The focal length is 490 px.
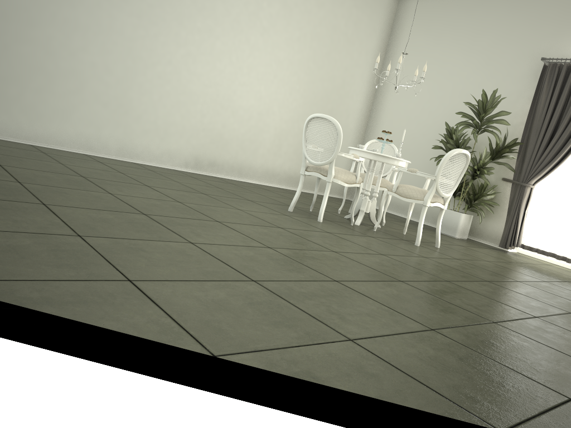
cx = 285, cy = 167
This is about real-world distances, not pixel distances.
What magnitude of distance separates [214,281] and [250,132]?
5.27 meters

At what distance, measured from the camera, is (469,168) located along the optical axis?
6.59m

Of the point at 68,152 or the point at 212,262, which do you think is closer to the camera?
the point at 212,262

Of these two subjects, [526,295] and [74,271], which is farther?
[526,295]

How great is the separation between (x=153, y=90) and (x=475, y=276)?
170 inches

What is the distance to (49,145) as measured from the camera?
218 inches

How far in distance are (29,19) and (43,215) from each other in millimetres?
3523

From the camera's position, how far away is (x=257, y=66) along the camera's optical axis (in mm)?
7167

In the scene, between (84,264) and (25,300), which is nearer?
(25,300)

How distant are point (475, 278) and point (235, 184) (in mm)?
3578

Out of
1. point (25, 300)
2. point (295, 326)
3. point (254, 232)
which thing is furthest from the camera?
point (254, 232)

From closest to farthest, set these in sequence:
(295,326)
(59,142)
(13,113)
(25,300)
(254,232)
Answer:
(25,300)
(295,326)
(254,232)
(13,113)
(59,142)

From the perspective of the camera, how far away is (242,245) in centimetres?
300

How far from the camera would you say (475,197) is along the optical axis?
6.87 m

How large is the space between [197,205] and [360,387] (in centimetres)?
280

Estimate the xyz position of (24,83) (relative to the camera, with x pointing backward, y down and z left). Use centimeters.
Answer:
(-526, -89, 279)

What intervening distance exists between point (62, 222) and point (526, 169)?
19.4 ft

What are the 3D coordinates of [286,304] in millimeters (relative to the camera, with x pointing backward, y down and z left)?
(-2083, 578, -6)

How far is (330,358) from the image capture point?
1632mm

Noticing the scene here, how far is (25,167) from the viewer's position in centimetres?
385

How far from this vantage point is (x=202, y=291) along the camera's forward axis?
1.98m

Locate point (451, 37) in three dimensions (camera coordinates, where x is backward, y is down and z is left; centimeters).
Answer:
(-797, -211, -269)

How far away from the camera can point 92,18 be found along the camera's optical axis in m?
5.59
